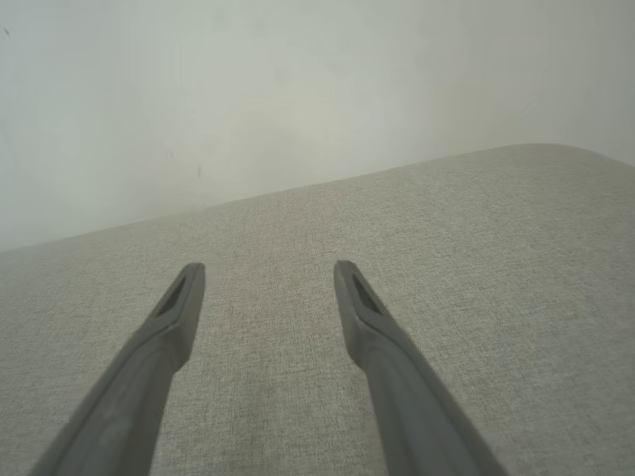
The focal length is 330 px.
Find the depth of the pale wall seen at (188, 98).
approximately 45.5 cm

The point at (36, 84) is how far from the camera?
approximately 42.0 cm

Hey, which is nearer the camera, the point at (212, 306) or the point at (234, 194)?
the point at (212, 306)

